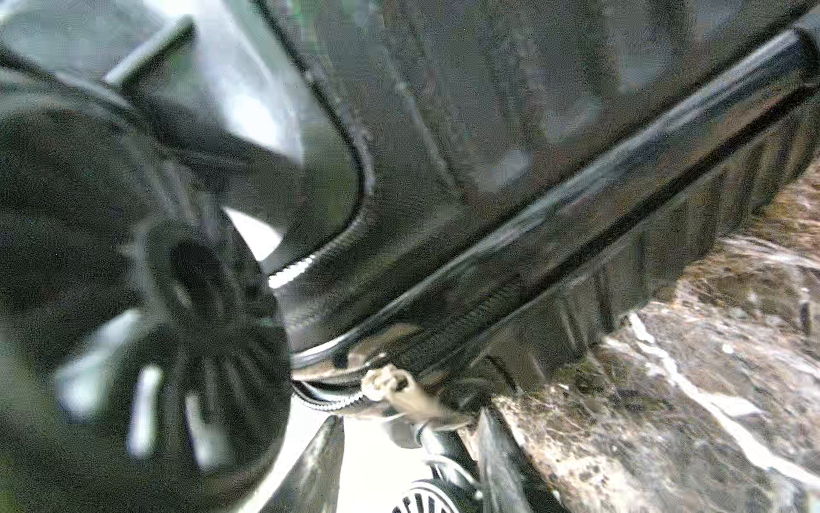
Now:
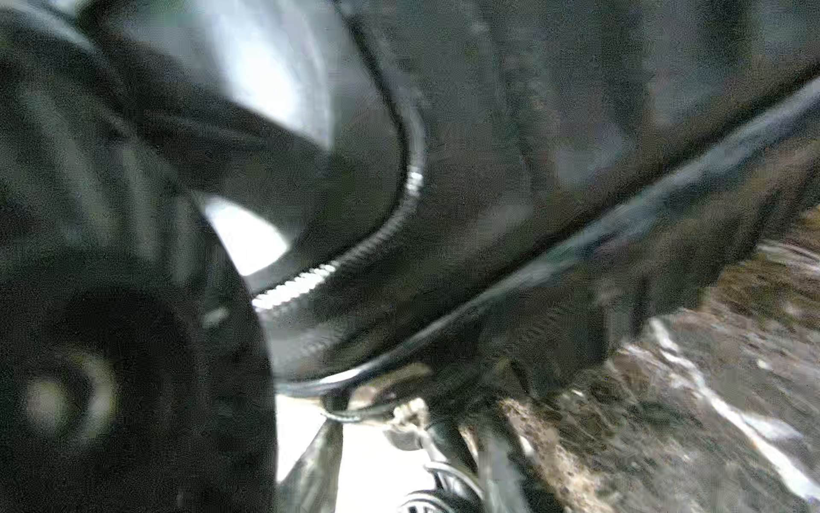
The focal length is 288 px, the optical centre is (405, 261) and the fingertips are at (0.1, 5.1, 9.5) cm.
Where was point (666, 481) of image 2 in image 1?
[643, 461]
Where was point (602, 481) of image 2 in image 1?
[586, 465]
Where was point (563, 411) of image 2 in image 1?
[551, 403]
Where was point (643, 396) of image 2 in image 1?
[622, 386]
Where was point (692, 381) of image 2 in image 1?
[665, 368]
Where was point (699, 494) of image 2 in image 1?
[671, 471]
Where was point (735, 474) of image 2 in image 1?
[702, 451]
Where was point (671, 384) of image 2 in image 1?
[647, 372]
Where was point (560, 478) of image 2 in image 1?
[549, 465]
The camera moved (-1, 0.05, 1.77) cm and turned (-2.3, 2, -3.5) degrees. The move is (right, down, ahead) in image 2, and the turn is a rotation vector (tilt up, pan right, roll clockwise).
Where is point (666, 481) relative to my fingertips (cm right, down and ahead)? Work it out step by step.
In image 1: (643, 461)
Lens distortion: small
Without the rotation = (643, 461) rotated by (2.3, -2, 3.5) degrees = (609, 452)
Shift in x = 609 - 666 = -57 px
Pixels from centre = 609 - 405 = 204 px
Depth = (focal length × move right - pixels from centre × move ahead) / shift = (288 × (-1) - 204 × 1.77) / (-57) = (-288 - 361.08) / (-57) = -649.08 / (-57) = 11.4 cm
Right of the camera ≈ 10.4 cm
Down from the camera ≈ 8.2 cm
From the fingertips = (right, down, depth) - fingertips = (10.4, 8.2, 11.4) - (0.1, 5.1, 9.5) = (10.3, 3.1, 1.9) cm
Between the fingers? no
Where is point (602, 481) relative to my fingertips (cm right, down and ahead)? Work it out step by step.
In image 1: (586, 465)
Lens distortion: small
Without the rotation = (586, 465) rotated by (2.3, -2, 3.5) degrees = (556, 454)
Shift in x = 556 - 602 = -46 px
Pixels from centre = 556 - 405 = 151 px
Depth = (focal length × move right - pixels from centre × move ahead) / shift = (288 × (-1) - 151 × 1.77) / (-46) = (-288 - 267.27) / (-46) = -555.27 / (-46) = 12.1 cm
Right of the camera ≈ 8.3 cm
Down from the camera ≈ 8.6 cm
From the fingertips = (right, down, depth) - fingertips = (8.3, 8.6, 12.1) - (0.1, 5.1, 9.5) = (8.2, 3.5, 2.6) cm
Between the fingers? no
